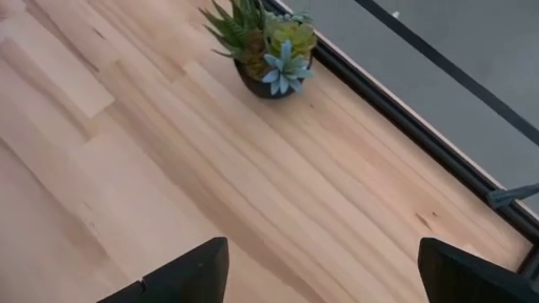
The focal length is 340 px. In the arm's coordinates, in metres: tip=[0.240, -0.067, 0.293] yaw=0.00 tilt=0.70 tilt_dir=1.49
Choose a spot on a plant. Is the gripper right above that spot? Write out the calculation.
Plant: pixel (290, 72)
Spot straight below the gripper: (286, 298)
Gap right in the picture ≈ -0.002 m
Gap up in the picture ≈ 0.251 m
Picture right, in the arm's axes = (cos(yaw), sin(yaw)) = (cos(0.00), sin(0.00)) = (1.000, 0.000)
Picture up, in the arm's axes = (-sin(yaw), cos(yaw)) = (0.000, 1.000)
Move = gap right · picture right + gap up · picture up = -0.002 · (1.000, 0.000) + 0.251 · (0.000, 1.000) = (-0.002, 0.251) m
New position = tip + move = (0.240, -0.067) + (-0.002, 0.251) = (0.238, 0.184) m
Length of the move = √((-0.002)² + 0.251²) = 0.251 m
Lined up (within 0.02 m)? 0.251 ≥ 0.02, so no
